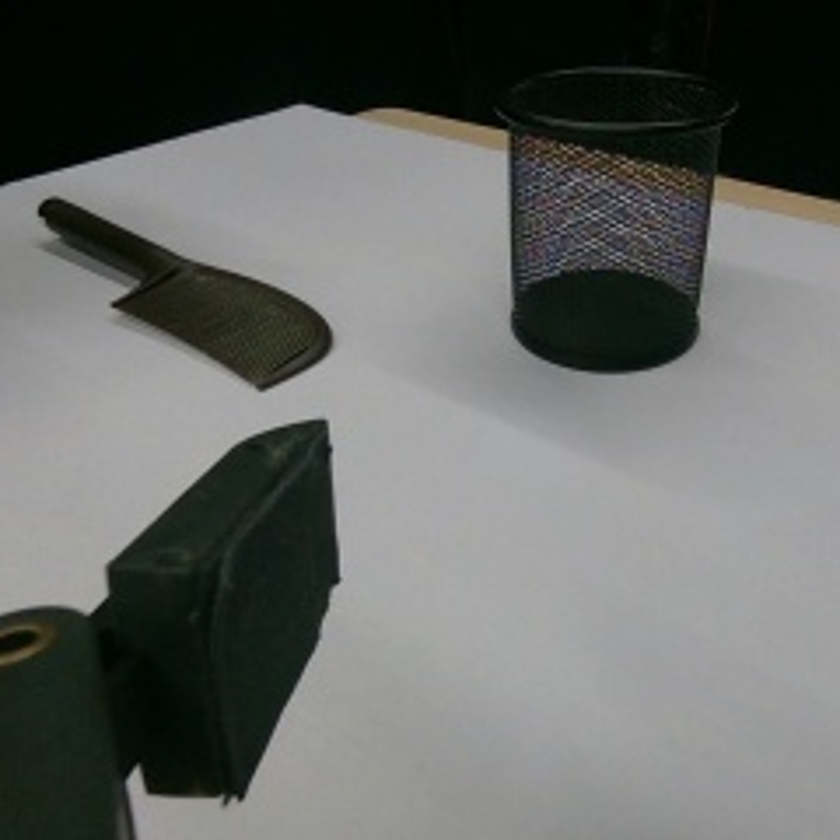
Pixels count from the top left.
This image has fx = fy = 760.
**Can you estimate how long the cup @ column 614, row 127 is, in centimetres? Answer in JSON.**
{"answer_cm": 12.5}

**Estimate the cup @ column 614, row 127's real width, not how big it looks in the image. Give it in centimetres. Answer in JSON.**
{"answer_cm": 7.4}

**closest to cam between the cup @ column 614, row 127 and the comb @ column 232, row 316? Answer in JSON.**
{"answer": "cup"}

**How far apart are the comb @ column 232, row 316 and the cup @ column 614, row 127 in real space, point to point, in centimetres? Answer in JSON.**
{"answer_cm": 18.8}

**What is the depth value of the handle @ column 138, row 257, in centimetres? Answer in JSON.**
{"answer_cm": 36.7}

